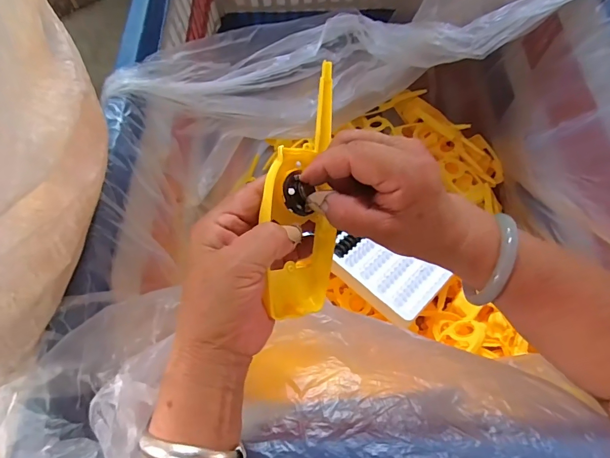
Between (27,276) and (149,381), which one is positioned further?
(27,276)

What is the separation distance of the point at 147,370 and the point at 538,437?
25.2 cm

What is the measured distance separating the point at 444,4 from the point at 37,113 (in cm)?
54.8

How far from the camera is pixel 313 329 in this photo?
0.314 m

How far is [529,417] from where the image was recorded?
26.5cm

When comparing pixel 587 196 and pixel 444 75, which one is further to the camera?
pixel 444 75

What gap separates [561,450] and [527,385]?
0.173ft

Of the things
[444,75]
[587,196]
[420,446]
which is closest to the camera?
[420,446]

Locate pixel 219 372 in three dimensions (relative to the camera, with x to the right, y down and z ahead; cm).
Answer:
(-4.8, 8.0, 21.5)

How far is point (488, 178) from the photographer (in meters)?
0.734

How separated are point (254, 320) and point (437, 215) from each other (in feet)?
0.413

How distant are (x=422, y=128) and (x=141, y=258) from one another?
0.623m

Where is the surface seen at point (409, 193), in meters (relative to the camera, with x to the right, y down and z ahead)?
(0.060, -0.020, 0.220)

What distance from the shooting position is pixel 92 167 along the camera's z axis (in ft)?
0.856

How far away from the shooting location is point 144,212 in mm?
410

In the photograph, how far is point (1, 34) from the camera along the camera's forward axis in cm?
17.9

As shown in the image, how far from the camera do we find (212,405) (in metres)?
0.214

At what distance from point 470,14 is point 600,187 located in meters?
0.302

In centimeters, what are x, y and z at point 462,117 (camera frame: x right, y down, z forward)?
(35.8, -25.2, 87.5)

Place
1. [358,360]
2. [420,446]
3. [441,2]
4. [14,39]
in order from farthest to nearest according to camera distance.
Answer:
[441,2], [358,360], [420,446], [14,39]

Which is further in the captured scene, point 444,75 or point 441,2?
point 444,75

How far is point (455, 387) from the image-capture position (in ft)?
0.909

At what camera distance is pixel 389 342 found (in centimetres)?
31.6
